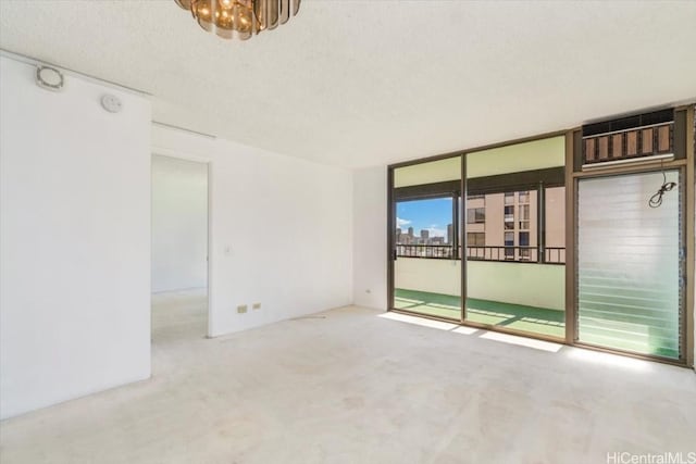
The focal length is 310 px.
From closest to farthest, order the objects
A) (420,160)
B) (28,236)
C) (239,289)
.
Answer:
(28,236) < (239,289) < (420,160)

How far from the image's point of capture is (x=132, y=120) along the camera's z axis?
2711 millimetres

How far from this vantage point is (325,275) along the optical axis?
5449 mm

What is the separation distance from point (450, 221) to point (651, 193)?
2.74 meters

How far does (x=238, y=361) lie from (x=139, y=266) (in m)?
1.30

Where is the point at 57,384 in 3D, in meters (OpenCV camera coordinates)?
(-2.17, 1.14, 2.34)

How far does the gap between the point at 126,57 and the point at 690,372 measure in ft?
17.8

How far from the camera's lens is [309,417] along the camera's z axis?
218cm

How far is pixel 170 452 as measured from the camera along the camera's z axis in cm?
183

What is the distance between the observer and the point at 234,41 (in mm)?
1984

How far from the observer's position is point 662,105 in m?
3.01

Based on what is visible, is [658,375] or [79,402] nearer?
[79,402]

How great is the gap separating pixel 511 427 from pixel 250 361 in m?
2.33

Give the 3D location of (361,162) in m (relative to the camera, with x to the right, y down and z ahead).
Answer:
(0.23, -1.18, 5.31)

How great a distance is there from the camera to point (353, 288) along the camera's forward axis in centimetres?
591

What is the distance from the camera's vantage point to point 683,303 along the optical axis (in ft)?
10.1

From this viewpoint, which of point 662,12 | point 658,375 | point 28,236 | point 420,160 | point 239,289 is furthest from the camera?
point 420,160

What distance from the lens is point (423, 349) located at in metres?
3.52

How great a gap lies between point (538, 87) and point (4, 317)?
434cm

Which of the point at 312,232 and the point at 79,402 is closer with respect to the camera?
the point at 79,402

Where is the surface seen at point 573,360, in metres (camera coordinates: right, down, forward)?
(2.31, 1.31, 3.21)

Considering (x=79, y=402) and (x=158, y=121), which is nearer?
(x=79, y=402)

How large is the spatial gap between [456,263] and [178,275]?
6334 mm
